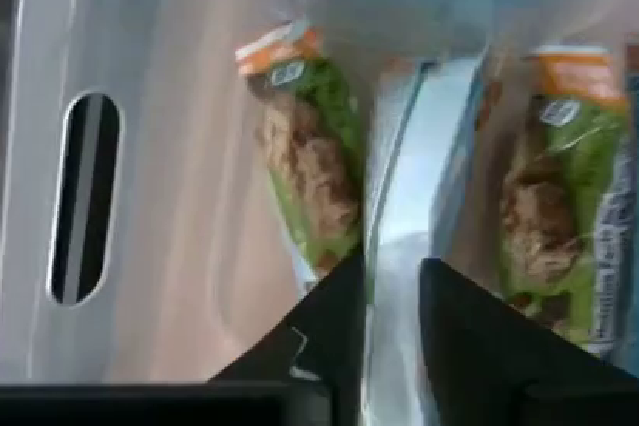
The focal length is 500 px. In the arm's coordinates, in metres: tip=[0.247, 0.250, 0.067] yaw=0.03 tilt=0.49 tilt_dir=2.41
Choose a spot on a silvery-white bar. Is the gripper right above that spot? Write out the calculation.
Silvery-white bar: at (406, 187)
Going straight down, the gripper lands at: (391, 278)
Error right in the picture ≈ 0.003 m
Error up in the picture ≈ 0.020 m
Picture right, in the arm's axes = (cos(yaw), sin(yaw)) = (cos(0.03), sin(0.03)) = (1.000, 0.030)
Picture up, in the arm's axes = (-sin(yaw), cos(yaw)) = (-0.030, 1.000)
Move = error right × picture right + error up × picture up = 0.003 × (1.000, 0.030) + 0.020 × (-0.030, 1.000) = (0.002, 0.020) m
New position = tip + move = (0.247, 0.250) + (0.002, 0.020) = (0.249, 0.270) m
Distance to move = √(0.002² + 0.020²) = 0.02010 m
Lined up (within 0.02 m)? 0.02010 ≥ 0.02, so no
